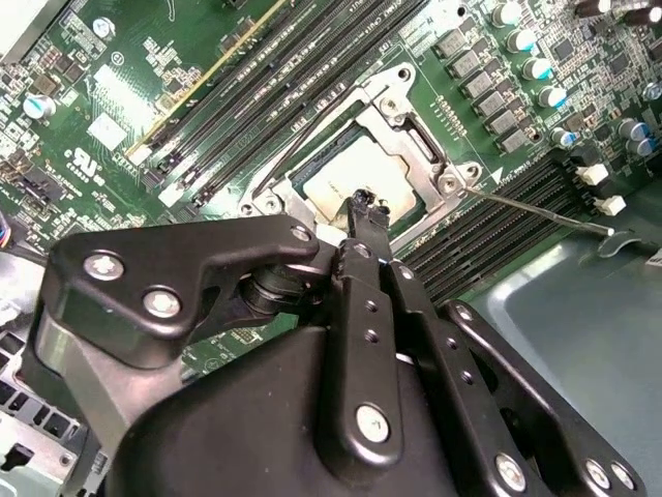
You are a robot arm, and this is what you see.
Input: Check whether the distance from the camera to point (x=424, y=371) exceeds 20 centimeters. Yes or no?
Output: No.
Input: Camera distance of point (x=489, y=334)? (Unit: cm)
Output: Roughly 11.5 centimeters.
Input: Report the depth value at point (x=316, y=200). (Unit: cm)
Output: Roughly 19.0 centimeters.
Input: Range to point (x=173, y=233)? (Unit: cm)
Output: Roughly 8.6 centimeters.
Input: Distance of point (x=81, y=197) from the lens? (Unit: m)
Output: Roughly 0.194 meters.
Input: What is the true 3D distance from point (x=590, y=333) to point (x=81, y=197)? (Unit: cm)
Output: Roughly 23.9 centimeters.
